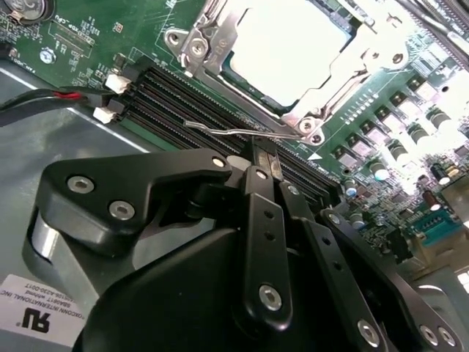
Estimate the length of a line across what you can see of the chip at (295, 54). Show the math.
Actual span ≈ 4.8 cm
Endpoints: (244, 17), (327, 77)
Span in the image = sqrt((327 - 244)^2 + (77 - 17)^2) = 102 px
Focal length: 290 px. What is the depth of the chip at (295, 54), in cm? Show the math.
Depth = focal length * actual span / span in the image = 290 * 4.8 / 102 = 13.6 cm
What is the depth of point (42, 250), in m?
0.075
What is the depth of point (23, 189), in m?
0.116
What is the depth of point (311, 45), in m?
0.132
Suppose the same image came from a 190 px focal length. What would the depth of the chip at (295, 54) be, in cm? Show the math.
Depth = focal length * actual span / span in the image = 190 * 4.8 / 102 = 8.9 cm
